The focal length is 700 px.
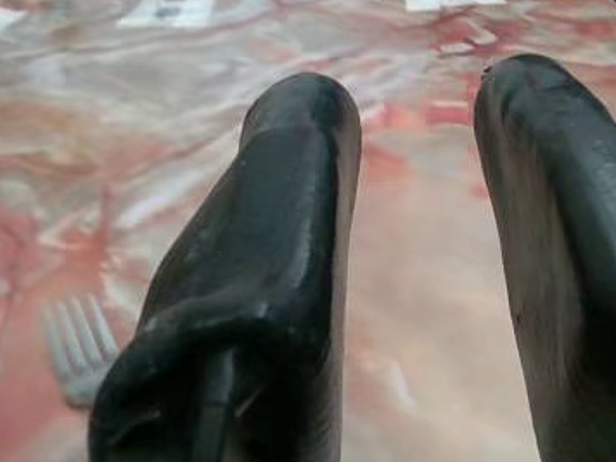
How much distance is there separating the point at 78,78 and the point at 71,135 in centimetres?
12.0

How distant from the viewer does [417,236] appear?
1.173 feet

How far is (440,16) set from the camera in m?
0.66

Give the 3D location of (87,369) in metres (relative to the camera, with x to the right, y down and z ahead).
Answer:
(-0.089, 0.056, 0.307)

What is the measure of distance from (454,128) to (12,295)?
27.4 centimetres

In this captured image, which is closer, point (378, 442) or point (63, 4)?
point (378, 442)

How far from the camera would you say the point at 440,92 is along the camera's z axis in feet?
1.66

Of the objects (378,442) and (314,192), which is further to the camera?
(378,442)

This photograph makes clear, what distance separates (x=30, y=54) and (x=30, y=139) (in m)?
0.21

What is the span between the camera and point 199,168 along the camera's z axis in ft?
1.45

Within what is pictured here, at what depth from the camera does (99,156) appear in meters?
0.47

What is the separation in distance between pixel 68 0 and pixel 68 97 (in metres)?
0.33

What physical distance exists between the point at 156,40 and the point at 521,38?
34.3 cm

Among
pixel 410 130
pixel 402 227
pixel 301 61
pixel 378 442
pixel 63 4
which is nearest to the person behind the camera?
pixel 378 442

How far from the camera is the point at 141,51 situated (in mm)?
653

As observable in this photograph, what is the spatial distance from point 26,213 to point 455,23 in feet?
1.34

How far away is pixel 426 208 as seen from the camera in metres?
0.38

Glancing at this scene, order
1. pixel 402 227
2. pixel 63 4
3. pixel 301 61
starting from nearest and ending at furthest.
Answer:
1. pixel 402 227
2. pixel 301 61
3. pixel 63 4

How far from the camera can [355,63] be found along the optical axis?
57.3 cm

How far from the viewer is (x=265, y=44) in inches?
25.12

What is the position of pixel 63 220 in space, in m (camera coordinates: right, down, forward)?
(-0.135, -0.007, 0.411)

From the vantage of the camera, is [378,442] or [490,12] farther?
[490,12]

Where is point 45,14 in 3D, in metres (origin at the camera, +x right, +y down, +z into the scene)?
(-0.290, -0.242, 0.797)
